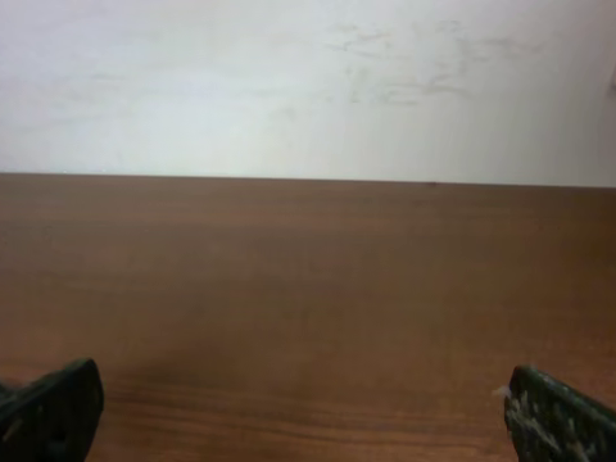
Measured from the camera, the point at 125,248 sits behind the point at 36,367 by 14.9 cm.
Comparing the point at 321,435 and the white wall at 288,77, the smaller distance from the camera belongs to the point at 321,435.
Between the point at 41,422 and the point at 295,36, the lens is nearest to the point at 41,422.
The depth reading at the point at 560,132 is 57.2 cm.
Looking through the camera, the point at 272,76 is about 56.6 cm away.
